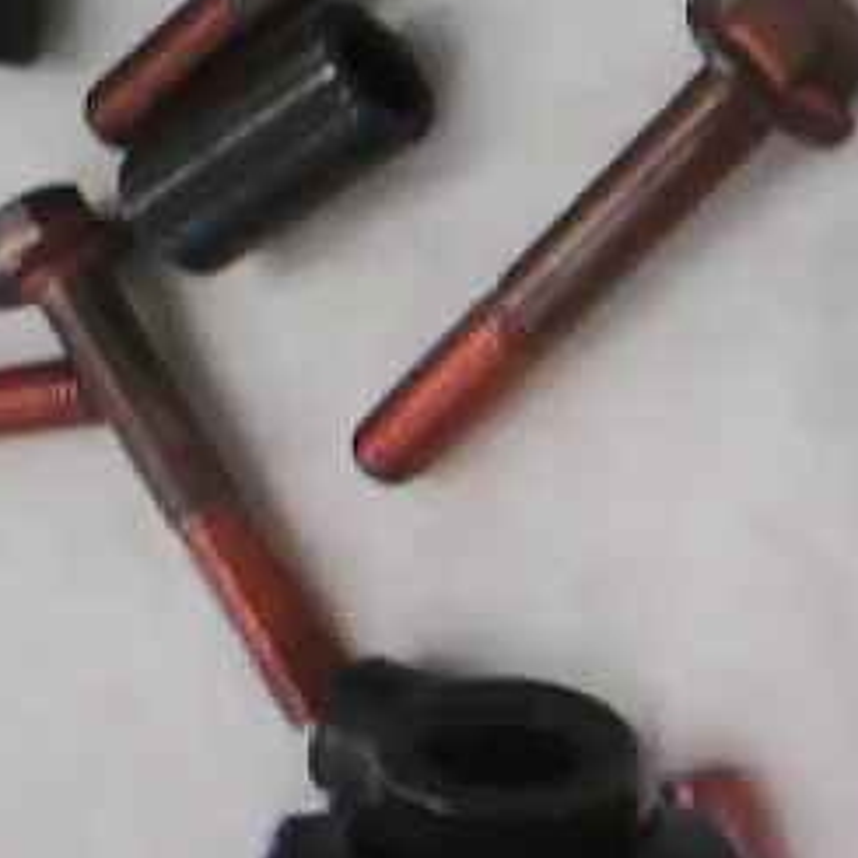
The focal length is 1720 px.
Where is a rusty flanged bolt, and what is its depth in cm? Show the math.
Position in the image: (54, 253)
Edge pixels: (9, 203), (341, 667)
Apparent span = √((341 - 9)² + (667 - 203)²) = 571 px
True span ≈ 6.8 cm
Depth = focal length · true span / apparent span = 1720 · 6.8 / 571 = 20.5 cm
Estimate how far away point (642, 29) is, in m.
0.181
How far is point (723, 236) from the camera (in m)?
0.179
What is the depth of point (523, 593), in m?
0.195
